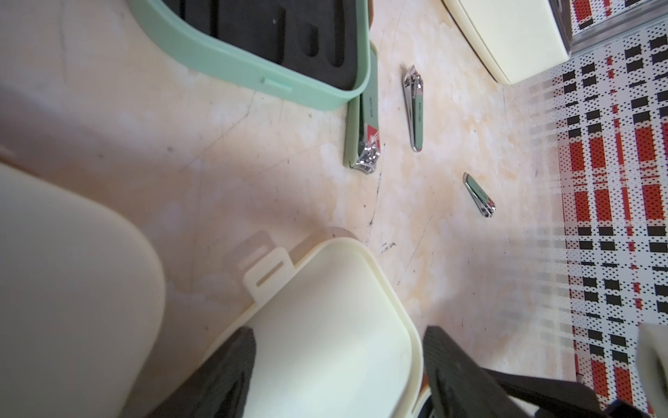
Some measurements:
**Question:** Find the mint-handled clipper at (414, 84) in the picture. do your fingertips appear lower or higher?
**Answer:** Lower.

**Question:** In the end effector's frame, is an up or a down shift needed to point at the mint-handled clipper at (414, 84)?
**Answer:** up

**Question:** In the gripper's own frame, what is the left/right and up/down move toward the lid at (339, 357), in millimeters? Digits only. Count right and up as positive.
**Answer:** (2, -35)

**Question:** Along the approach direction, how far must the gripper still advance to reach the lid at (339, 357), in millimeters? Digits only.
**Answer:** 15

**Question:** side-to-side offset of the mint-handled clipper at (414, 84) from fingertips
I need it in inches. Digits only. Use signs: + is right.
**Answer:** 2.3

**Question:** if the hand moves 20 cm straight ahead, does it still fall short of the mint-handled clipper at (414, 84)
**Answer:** No.

